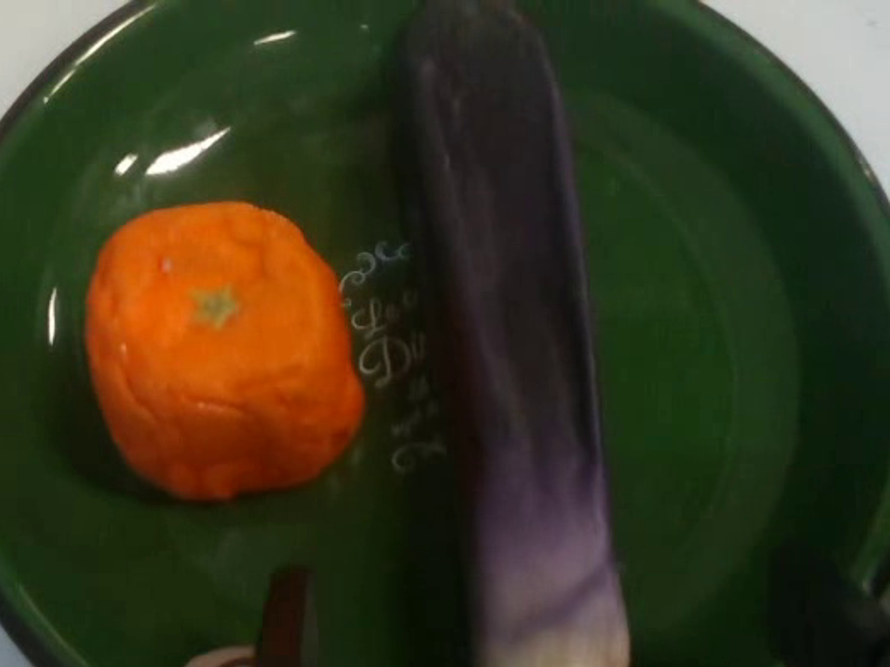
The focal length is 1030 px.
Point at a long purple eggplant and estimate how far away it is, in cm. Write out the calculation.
Pixel: (515, 429)
Endpoints: (447, 381), (594, 363)
Size in the image = √((594 - 447)² + (381 - 363)²) = 148 px
Actual size ≈ 3.2 cm
Distance from the camera = focal length × actual size / size in the image = 1030 × 3.2 / 148 = 22.3 cm
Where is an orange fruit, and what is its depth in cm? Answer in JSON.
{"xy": [224, 348], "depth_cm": 20.4}
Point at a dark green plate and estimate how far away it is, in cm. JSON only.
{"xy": [701, 342], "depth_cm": 25.3}
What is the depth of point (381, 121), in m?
0.281
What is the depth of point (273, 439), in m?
0.216
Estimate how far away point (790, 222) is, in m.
0.253
